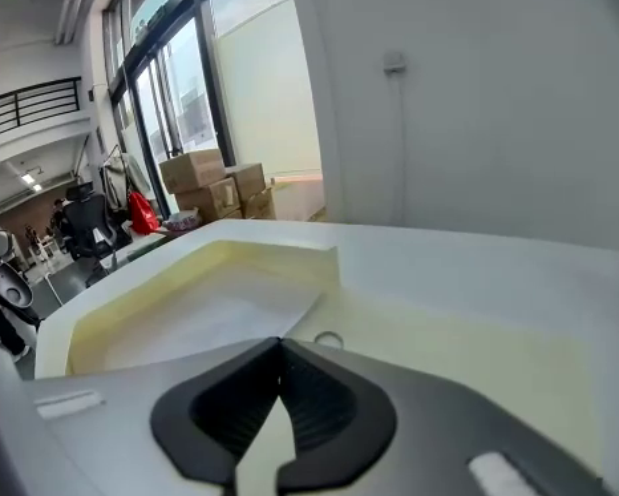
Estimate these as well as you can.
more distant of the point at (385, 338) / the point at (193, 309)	the point at (193, 309)
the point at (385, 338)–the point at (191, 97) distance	2.212 meters
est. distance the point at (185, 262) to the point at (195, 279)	0.033 meters
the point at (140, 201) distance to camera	2.043 meters
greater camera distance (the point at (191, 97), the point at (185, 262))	the point at (191, 97)
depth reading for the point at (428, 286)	0.240 meters
